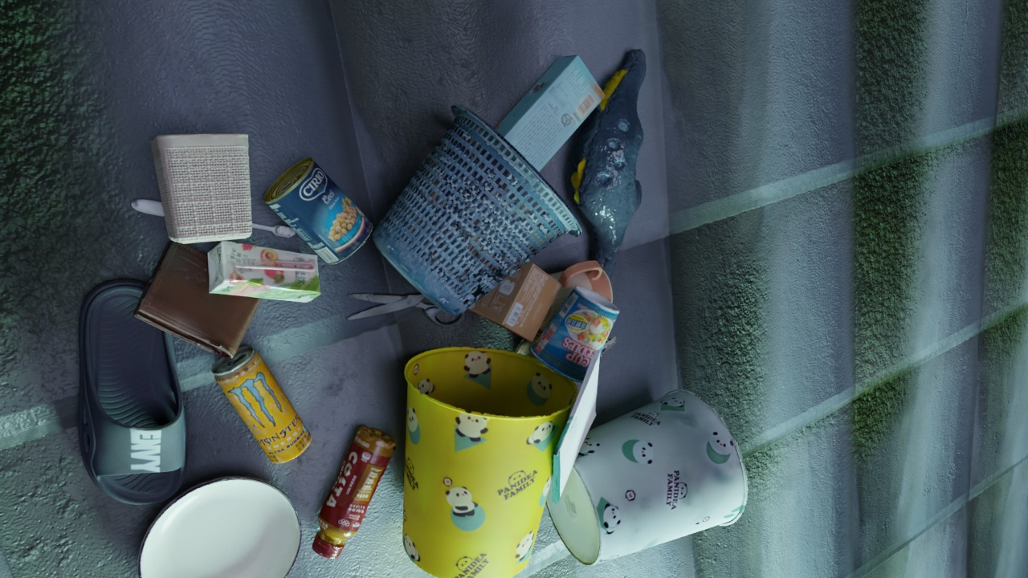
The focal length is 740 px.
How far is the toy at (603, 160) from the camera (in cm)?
109.4
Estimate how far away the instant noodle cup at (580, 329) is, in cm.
101.9
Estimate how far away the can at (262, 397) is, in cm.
90.4
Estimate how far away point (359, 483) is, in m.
0.964
